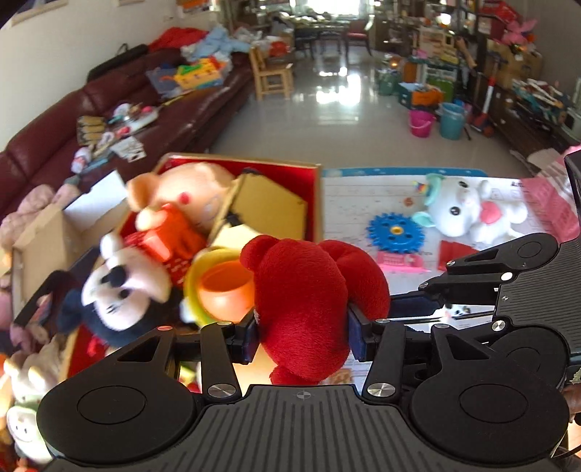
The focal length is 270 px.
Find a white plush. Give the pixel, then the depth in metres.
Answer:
[468, 210], 0.465 metres

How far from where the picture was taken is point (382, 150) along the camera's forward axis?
1686 mm

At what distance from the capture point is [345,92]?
8.424 feet

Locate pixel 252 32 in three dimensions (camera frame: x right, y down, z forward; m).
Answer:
(-0.592, -2.518, 2.433)

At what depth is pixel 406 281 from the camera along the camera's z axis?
0.476m

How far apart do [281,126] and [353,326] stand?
216.8 centimetres

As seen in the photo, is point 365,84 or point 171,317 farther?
point 365,84

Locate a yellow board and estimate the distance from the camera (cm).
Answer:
(268, 210), 30.5 cm

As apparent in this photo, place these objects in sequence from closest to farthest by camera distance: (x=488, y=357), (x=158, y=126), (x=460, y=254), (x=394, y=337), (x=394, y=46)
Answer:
1. (x=488, y=357)
2. (x=394, y=337)
3. (x=460, y=254)
4. (x=158, y=126)
5. (x=394, y=46)

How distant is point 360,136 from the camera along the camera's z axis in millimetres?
1837

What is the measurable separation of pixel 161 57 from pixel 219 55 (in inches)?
20.90

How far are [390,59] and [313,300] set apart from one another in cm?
318.7

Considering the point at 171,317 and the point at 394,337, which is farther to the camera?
the point at 171,317

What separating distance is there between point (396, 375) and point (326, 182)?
65.7 centimetres

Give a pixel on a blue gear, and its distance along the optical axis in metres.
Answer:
(395, 232), 0.544 metres

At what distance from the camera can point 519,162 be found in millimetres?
1542

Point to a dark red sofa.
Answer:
[72, 131]

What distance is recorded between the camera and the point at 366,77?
9.690 ft

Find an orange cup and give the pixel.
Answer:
(221, 287)

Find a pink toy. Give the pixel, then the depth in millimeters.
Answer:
[399, 261], 496 millimeters

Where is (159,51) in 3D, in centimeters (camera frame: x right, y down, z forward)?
(-127.5, -174.4, 171.2)

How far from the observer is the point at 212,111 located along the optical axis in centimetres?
160.1

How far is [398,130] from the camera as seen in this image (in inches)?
74.22
